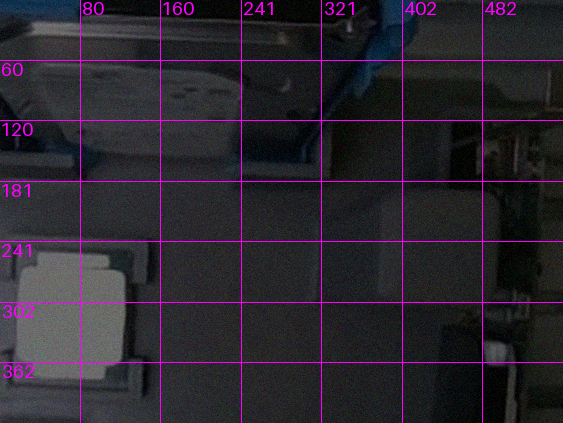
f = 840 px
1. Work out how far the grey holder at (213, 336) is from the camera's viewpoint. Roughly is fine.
The grey holder at (213, 336) sits about 13 inches away.
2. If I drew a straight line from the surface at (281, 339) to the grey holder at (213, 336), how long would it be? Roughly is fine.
It's about 1 inch.
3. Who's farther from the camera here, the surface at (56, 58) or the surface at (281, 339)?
The surface at (281, 339).
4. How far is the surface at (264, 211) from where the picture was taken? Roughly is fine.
Around 14 inches.
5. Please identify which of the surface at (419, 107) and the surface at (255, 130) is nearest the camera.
The surface at (255, 130) is closest.
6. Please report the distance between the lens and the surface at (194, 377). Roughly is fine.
The depth is 13 inches.
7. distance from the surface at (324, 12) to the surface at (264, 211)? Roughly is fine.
Looks like 6 inches.
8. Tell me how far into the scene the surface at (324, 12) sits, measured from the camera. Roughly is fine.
8 inches.
